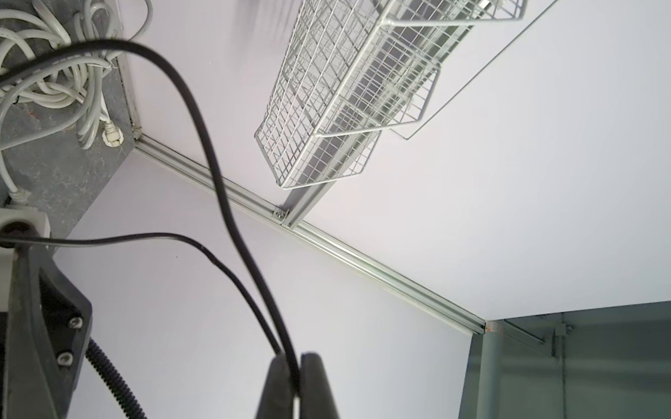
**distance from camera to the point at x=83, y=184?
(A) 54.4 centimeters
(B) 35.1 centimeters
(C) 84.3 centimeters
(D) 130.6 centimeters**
A

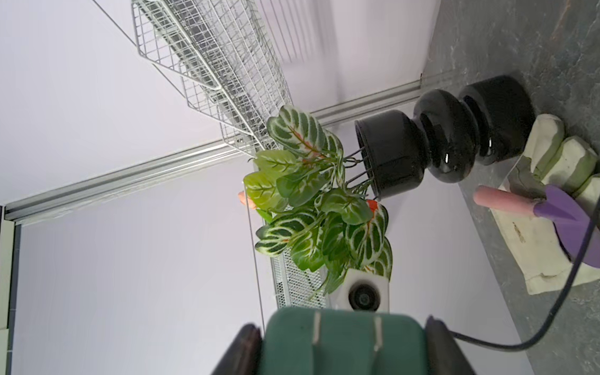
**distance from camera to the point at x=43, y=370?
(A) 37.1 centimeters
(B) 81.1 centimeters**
B

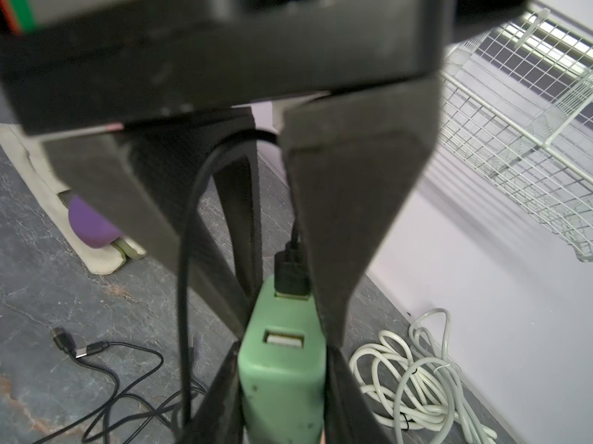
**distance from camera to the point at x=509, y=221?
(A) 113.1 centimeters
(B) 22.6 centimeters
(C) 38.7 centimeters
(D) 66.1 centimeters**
C

